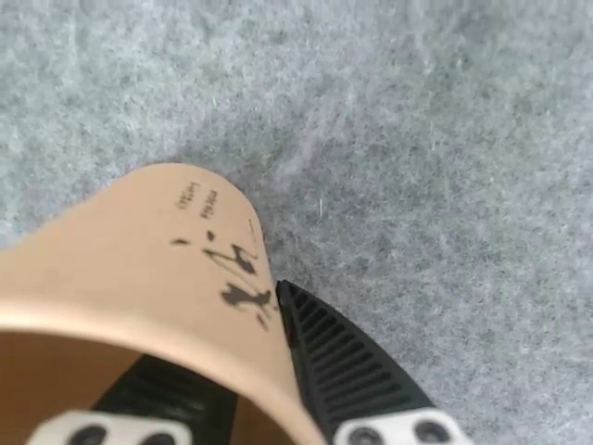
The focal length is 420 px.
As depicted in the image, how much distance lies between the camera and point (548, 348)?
15.6 cm

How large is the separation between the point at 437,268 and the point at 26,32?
15.3 cm

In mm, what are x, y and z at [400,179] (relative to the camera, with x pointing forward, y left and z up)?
(143, -33, 15)

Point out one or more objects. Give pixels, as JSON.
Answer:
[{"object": "held cup", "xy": [138, 260]}]

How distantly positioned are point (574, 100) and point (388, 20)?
71mm

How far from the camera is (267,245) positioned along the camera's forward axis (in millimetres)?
141

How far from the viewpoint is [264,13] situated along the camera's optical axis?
134 mm

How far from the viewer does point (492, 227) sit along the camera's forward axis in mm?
148

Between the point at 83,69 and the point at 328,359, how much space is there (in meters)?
0.11

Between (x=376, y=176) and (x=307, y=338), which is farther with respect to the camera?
(x=376, y=176)

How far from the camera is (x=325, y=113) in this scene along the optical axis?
5.44 inches

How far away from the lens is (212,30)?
13.3 centimetres

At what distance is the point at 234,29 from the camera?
13.3 centimetres

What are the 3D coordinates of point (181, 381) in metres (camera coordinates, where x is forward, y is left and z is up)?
(0.086, 0.025, -0.032)

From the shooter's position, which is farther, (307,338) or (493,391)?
(493,391)

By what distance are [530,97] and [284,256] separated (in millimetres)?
100

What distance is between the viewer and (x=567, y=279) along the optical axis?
6.03 inches

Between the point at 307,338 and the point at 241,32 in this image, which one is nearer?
the point at 307,338
